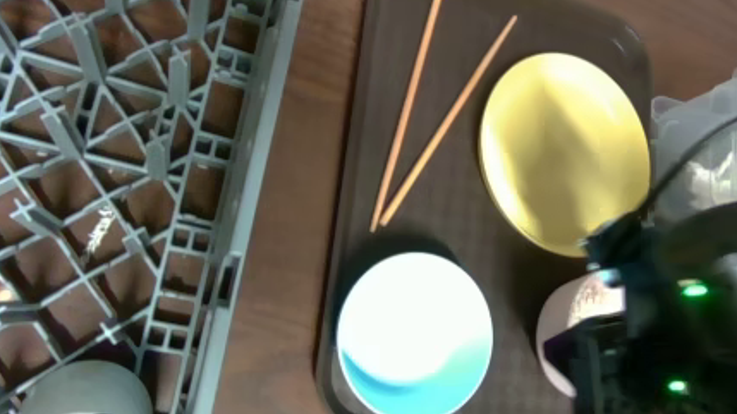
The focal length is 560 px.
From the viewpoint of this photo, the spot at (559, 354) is 40.2cm away.
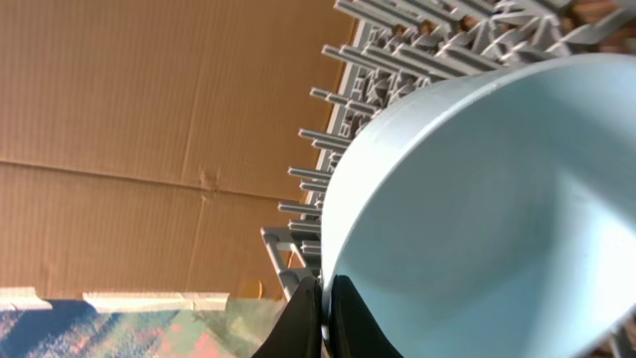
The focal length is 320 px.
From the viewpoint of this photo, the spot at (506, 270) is 14.8cm away.
